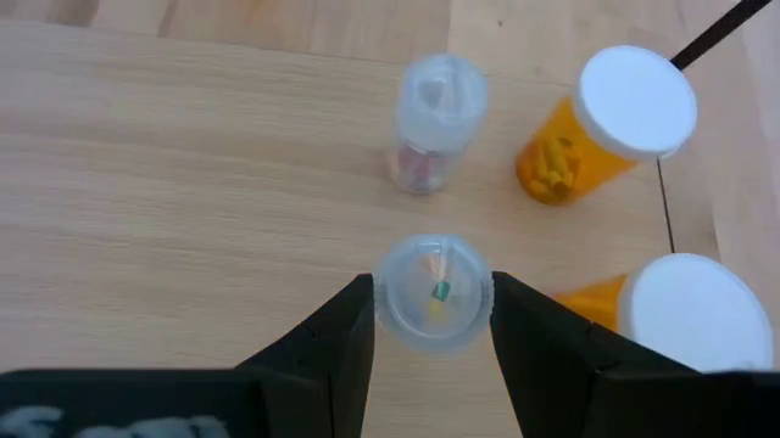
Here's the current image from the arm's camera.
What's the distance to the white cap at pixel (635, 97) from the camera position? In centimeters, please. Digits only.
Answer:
14.2
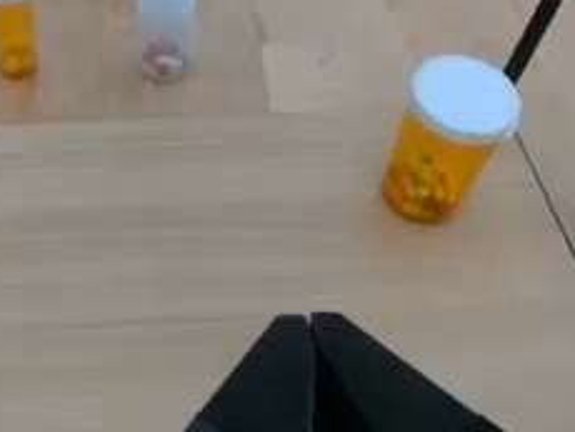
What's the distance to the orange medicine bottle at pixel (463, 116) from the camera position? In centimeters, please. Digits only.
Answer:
32.2
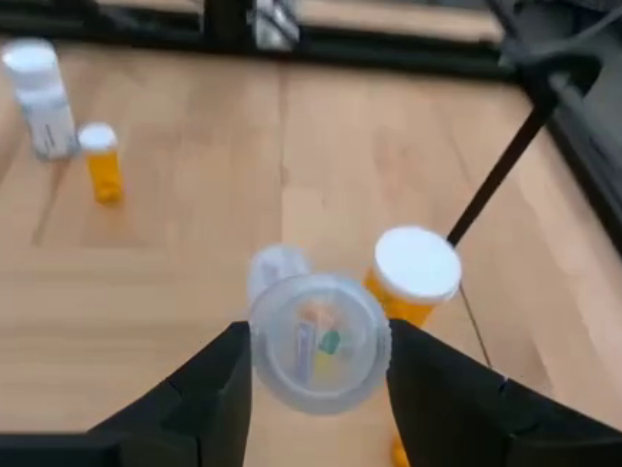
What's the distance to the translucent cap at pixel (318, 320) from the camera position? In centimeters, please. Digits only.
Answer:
10.2
